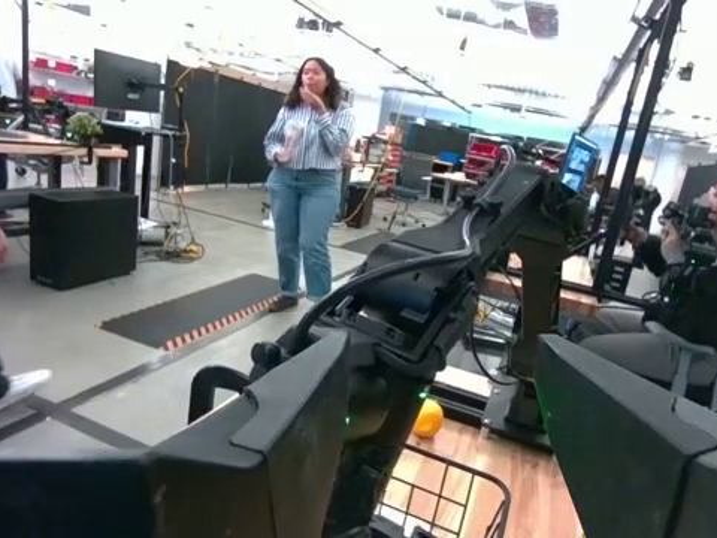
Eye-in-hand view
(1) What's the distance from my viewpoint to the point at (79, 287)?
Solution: 336.9cm.
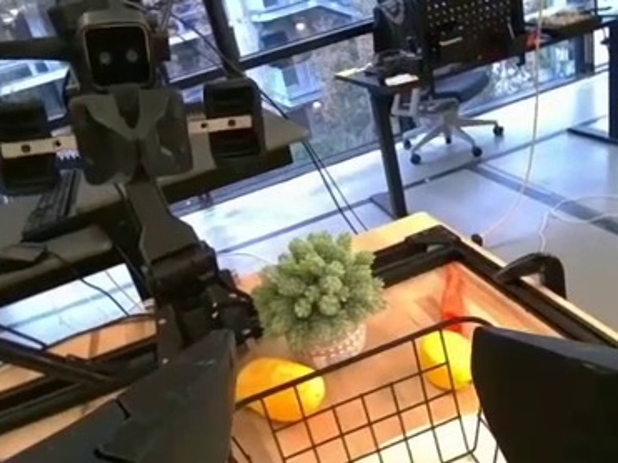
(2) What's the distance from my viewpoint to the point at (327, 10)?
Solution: 363.7cm.
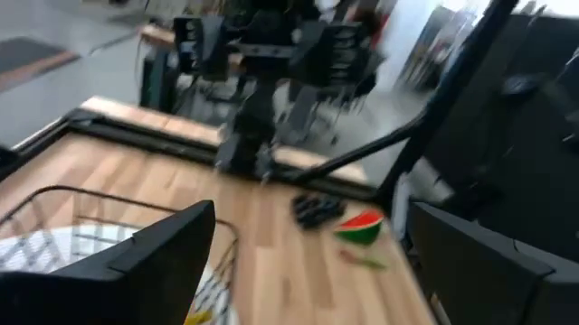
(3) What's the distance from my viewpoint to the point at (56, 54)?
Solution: 275.0cm.
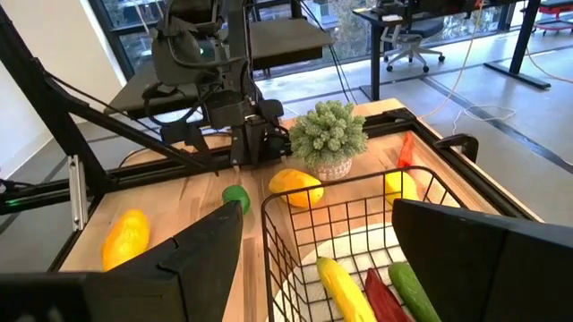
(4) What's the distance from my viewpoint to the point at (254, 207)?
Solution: 54.3cm.
